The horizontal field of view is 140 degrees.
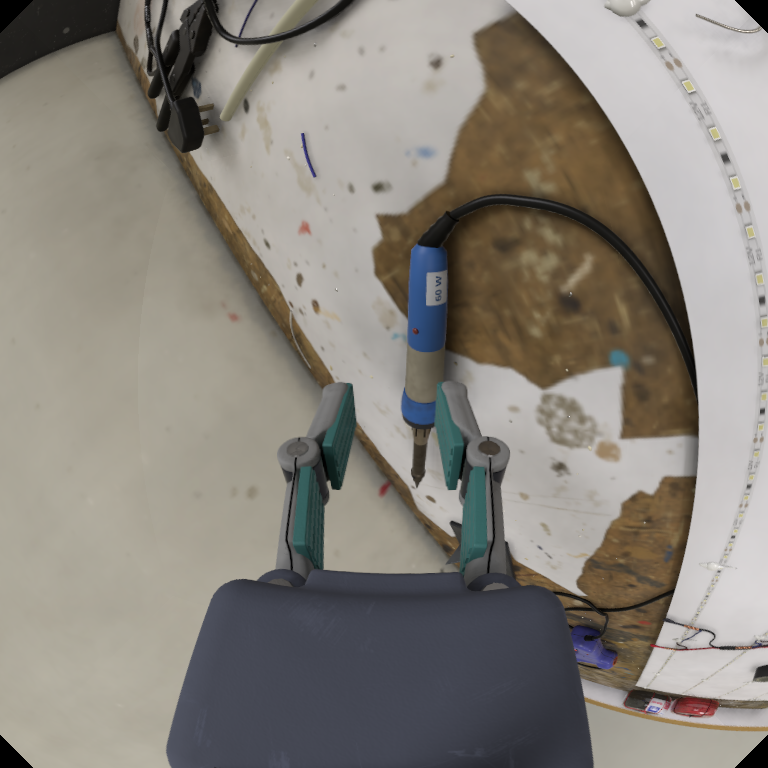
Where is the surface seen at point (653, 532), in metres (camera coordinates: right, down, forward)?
(0.193, 0.106, 0.147)

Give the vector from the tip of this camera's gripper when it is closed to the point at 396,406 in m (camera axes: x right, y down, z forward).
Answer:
(0.006, 0.003, 0.141)

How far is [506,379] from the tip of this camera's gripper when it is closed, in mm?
81

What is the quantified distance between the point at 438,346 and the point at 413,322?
2.0 cm

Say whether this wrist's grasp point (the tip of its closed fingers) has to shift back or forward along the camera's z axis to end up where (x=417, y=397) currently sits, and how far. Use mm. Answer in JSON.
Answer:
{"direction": "forward", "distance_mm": 63}

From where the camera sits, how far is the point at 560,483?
0.191m

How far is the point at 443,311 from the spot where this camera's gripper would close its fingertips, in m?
0.067

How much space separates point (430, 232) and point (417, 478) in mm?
209

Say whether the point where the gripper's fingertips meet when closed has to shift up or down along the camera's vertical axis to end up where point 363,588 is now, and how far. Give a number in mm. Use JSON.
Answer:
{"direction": "down", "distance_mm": 23}

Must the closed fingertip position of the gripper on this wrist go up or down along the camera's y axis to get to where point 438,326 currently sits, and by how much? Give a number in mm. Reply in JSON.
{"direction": "up", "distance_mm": 48}

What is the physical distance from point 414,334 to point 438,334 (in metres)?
0.013

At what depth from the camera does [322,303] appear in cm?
25.5

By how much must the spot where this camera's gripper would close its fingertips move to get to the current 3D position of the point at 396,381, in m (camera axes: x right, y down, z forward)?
(0.005, -0.019, 0.117)

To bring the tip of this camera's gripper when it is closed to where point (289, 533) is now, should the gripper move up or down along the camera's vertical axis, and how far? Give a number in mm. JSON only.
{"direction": "down", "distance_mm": 23}

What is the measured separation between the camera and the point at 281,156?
0.574 feet

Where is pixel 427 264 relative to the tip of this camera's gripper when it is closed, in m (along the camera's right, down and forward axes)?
(0.016, -0.074, 0.008)

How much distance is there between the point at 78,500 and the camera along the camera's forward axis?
0.190 meters

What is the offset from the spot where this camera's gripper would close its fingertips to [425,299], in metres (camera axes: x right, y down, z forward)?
(0.016, -0.060, 0.019)

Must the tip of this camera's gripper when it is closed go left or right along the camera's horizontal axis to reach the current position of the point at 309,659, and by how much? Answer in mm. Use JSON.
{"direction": "left", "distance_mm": 17}

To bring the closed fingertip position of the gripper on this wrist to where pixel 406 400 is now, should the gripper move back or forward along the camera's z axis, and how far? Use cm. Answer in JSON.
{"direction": "forward", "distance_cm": 7.1}
